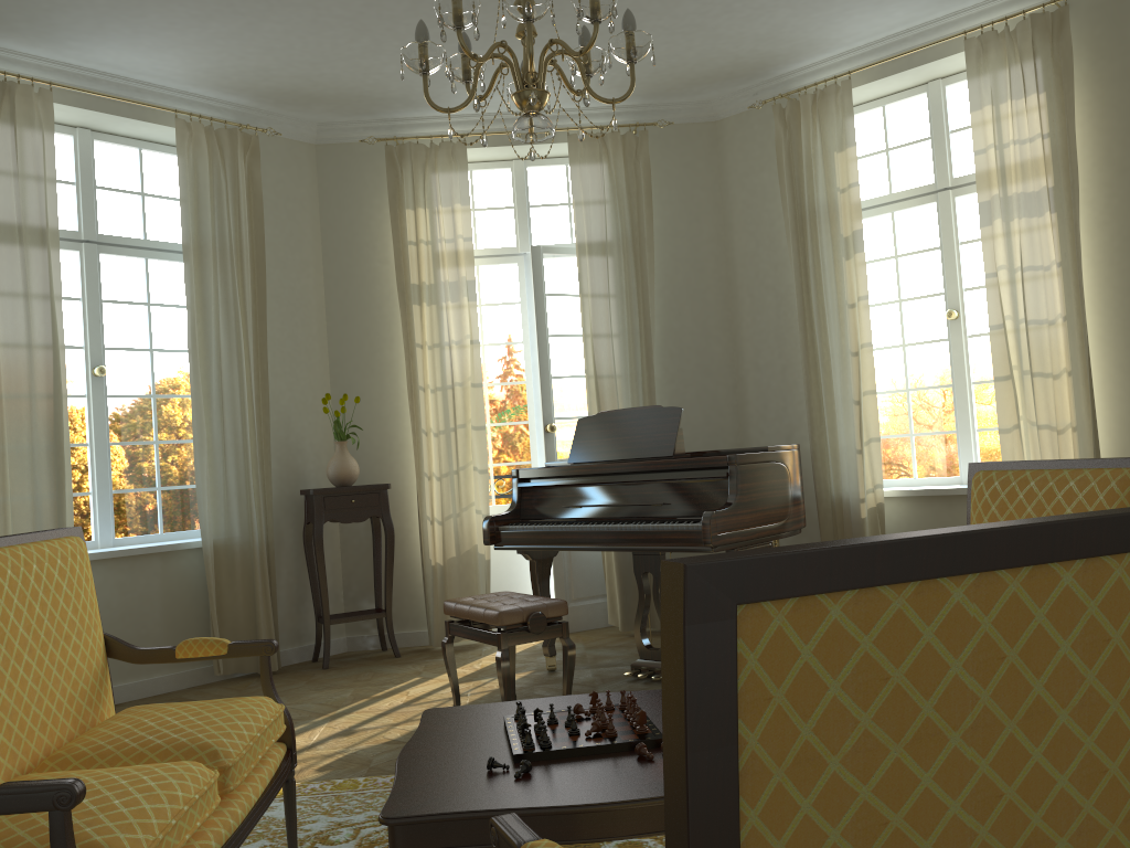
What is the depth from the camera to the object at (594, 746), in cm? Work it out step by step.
Opposite edges: (506, 740), (655, 725)
Real size parallel to the image plane ≈ 37.6 cm
Apparent size = sqrt((655 - 506)^2 + (740 - 725)^2) = 150 px
Focal length ≈ 980 px
Distance from the camera = focal length * real size / apparent size = 980 * 37.6 / 150 = 245.7 cm
